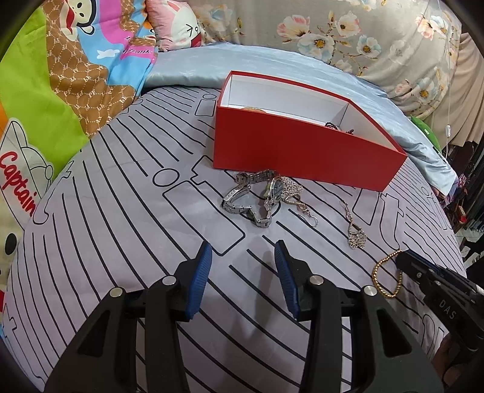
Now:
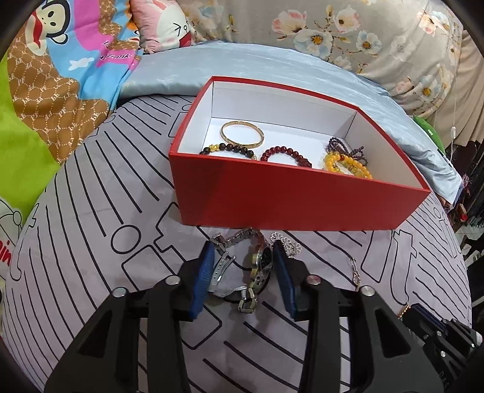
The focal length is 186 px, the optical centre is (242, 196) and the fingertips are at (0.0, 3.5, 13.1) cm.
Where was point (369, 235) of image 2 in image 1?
[358, 190]
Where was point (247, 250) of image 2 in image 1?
[264, 187]
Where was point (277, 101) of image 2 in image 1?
[284, 93]
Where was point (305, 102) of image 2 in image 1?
[306, 95]
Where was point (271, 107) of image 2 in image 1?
[279, 98]
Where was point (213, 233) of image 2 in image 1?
[237, 174]
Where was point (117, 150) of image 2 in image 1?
[151, 121]
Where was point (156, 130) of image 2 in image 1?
[183, 110]
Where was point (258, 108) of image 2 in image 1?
[267, 98]
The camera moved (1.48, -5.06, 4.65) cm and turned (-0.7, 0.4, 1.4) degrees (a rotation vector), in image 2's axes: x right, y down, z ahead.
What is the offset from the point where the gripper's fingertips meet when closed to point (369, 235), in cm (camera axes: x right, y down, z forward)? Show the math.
Same point in image 1: (358, 190)
Lens distortion: too large to triangulate
Estimated depth ~ 15.0 cm
Right of the camera ~ 12.6 cm
Down from the camera ~ 3.8 cm
From the fingertips = (right, down, depth) - fingertips = (12.6, 3.8, 15.0) - (0.0, 3.5, 13.1) = (12.6, 0.3, 1.9) cm
Between the fingers? no
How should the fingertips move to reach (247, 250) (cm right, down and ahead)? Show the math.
Same point in image 1: (264, 187)
Lens distortion: small
With the camera's turn undone = (264, 187) rotated by (0.7, -0.4, -1.4) degrees = (262, 184)
Disparity in y = 184 - 250 = -66 px
Pixels from centre = 184 - 196 = -12 px
Depth = (focal length * move down - pixels from centre * move ahead) / disparity = (186 * (-5.06) - (-12) * 4.65) / (-66) = (-941.16 - (-55.8)) / (-66) = -885.36 / (-66) = 13.4 cm
Right of the camera = (x - centre x) * depth / focal length = (247 - 242) * 13.4 / 186 = 0.4 cm
Down from the camera = (y - centre y) * depth / focal length = (250 - 196) * 13.4 / 186 = 3.9 cm
From the fingertips = (right, down, depth) - fingertips = (0.4, 3.9, 13.4) - (0.0, 3.5, 13.1) = (0.4, 0.4, 0.3) cm
Between the fingers? yes
